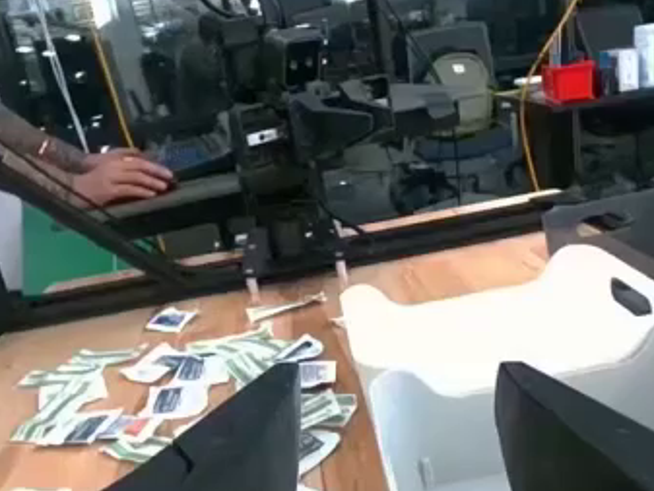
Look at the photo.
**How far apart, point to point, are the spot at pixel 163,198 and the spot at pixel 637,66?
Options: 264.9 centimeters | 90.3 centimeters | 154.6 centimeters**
264.9 centimeters

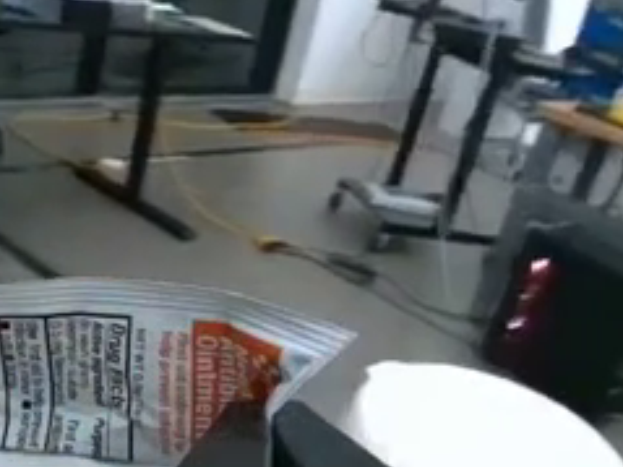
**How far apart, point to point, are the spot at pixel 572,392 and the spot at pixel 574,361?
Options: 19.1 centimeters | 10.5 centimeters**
10.5 centimeters

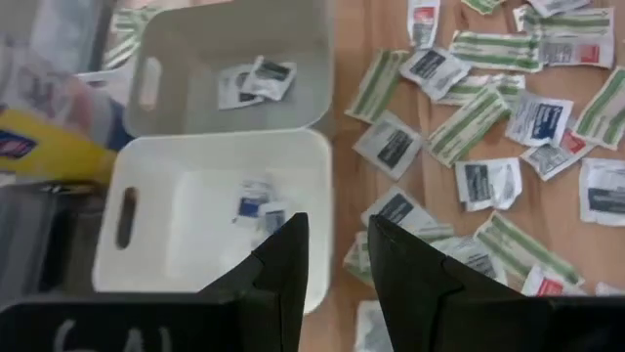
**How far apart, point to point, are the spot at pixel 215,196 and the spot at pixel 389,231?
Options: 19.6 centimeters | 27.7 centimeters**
27.7 centimeters

